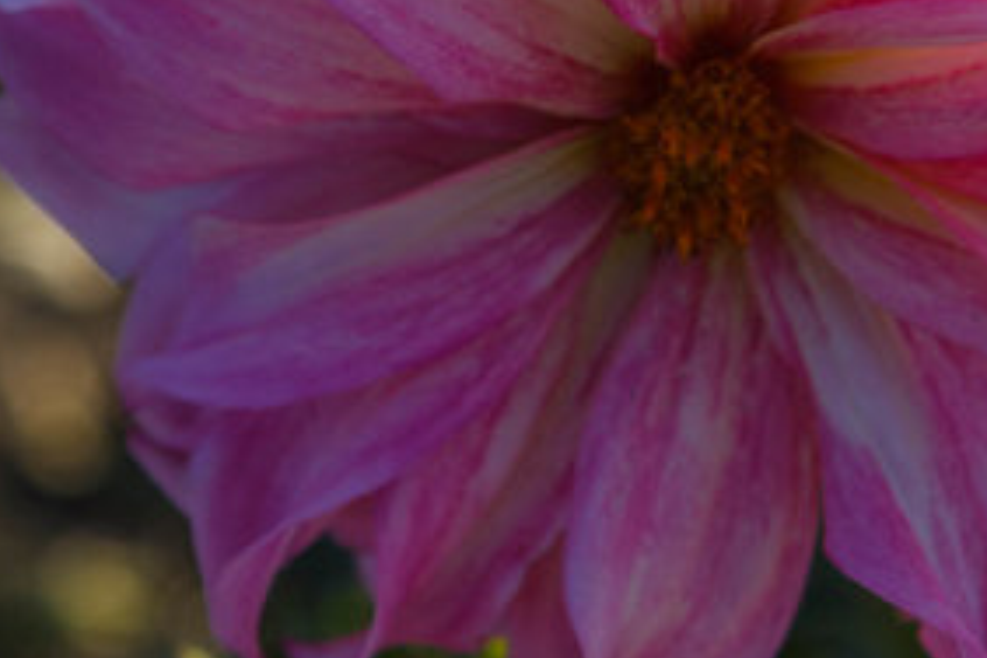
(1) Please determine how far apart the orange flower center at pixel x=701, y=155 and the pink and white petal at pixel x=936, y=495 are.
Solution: About 5.1 centimetres
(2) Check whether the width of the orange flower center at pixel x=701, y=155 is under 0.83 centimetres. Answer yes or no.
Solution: No
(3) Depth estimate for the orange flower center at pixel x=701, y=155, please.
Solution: About 47.3 centimetres
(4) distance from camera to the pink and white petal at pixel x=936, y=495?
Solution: About 44.5 centimetres
